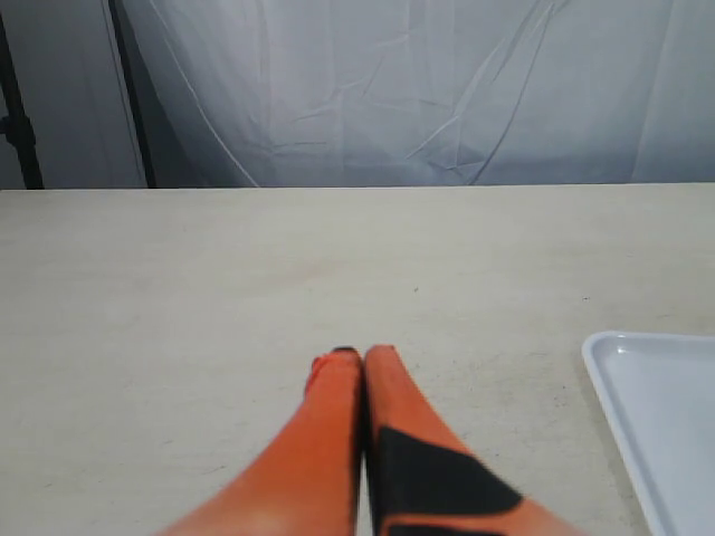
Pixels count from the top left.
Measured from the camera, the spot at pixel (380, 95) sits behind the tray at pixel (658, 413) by 36.3 centimetres.
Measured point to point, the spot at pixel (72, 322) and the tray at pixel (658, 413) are 45.4 centimetres apart.
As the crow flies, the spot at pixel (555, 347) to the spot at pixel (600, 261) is 15.9 centimetres.
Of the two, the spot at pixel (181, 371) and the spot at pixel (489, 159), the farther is the spot at pixel (489, 159).
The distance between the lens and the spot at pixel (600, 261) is 55.6 centimetres.
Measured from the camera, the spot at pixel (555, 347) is 43.9 centimetres away.
